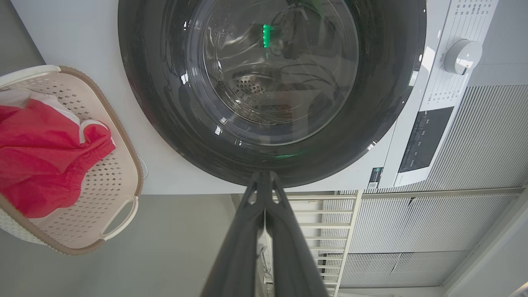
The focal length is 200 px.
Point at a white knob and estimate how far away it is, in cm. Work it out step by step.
Pixel: (463, 57)
Opposite edges: (458, 74), (467, 39)
Apparent size = √((467 − 458)² + (74 − 39)²) = 36 px
Physical size ≈ 5.5 cm
Depth = focal length × physical size / apparent size = 200 × 5.5 / 36 = 30.6 cm
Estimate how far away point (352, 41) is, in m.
0.336
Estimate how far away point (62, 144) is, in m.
0.321
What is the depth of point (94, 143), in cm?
35.9
